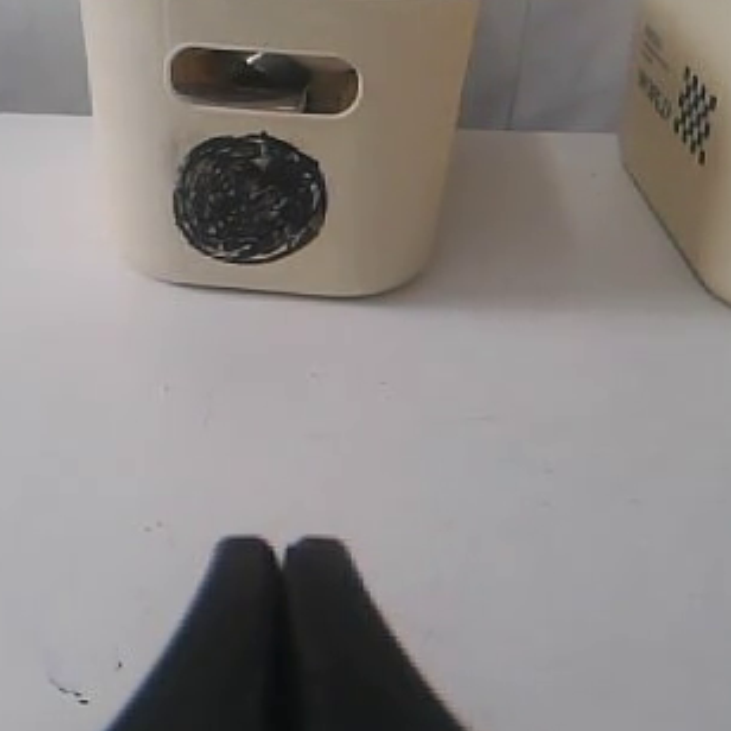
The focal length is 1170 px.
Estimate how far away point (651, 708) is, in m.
0.36
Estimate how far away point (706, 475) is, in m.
0.47
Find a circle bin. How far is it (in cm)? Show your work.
Location: (250, 195)
Endpoints: (88, 68), (460, 91)
Span in pixels = √((460 - 88)² + (91 - 68)²) = 373 px
Real span ≈ 18.2 cm
Distance from the camera = focal length · real span / span in pixels = 1170 · 18.2 / 373 = 57.1 cm
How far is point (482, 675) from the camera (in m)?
0.37
